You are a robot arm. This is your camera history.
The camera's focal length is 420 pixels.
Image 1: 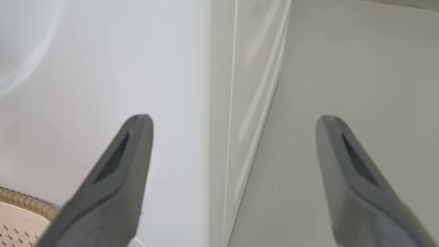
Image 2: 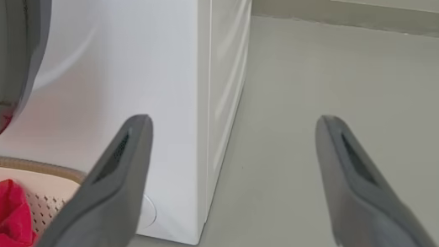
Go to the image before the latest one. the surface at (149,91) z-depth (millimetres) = 259
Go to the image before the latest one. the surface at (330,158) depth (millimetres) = 99
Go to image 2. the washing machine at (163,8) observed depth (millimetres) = 359
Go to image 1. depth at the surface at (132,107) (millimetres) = 273
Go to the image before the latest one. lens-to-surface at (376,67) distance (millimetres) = 798
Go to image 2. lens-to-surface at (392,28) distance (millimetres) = 1132
